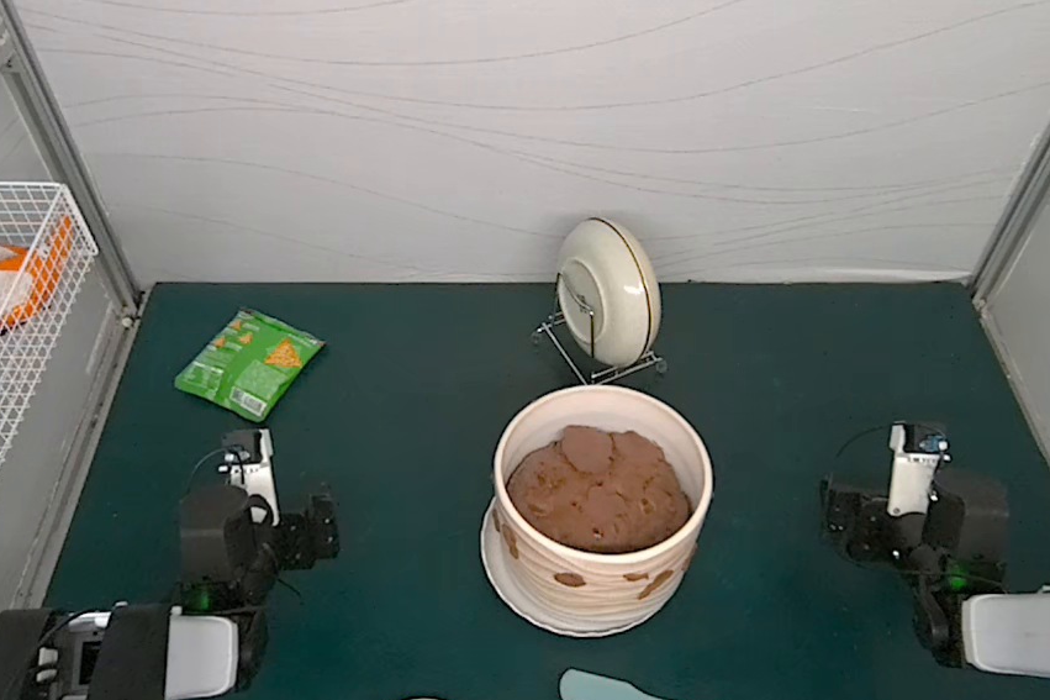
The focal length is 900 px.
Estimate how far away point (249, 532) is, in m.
0.758
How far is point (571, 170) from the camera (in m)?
1.160
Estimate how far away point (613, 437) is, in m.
0.942
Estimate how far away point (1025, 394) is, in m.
1.195
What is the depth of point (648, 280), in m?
0.998
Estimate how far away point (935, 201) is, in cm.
116.6
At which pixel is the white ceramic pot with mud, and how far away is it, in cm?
(599, 510), 89.0 cm
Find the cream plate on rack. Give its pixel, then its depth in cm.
(608, 299), 101.2 cm
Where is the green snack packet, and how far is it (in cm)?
(251, 364), 111.5 cm
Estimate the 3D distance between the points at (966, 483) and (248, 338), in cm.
82.0
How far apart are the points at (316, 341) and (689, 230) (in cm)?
51.1
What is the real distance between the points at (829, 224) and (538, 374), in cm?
43.2
